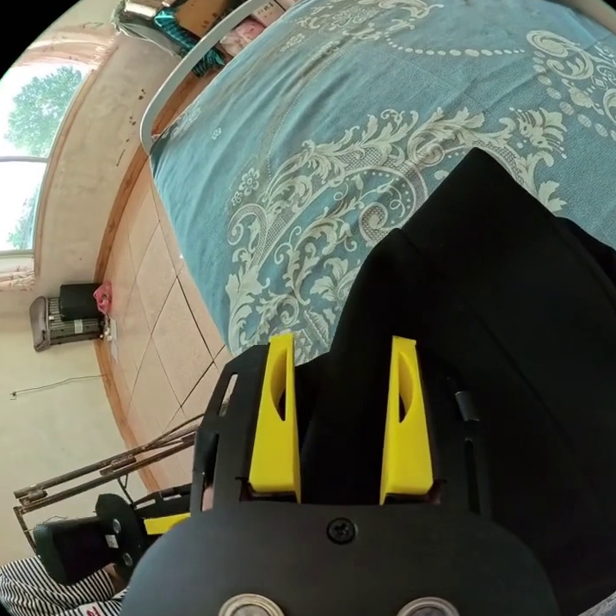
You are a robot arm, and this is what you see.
Camera-to-surface at 431,143 range?
=> 21.4 cm.
Estimate depth: the surface at 202,240.
=> 39.7 cm.
Which of these is closer to the viewer: the surface at 189,367 or the surface at 506,314?
=> The surface at 506,314.
Find the distance between the surface at 214,365 and the camera.
=> 132.3 cm.
does the surface at 249,277 sit further than 83 cm away from the lens
Reply YES or NO.
=> NO.
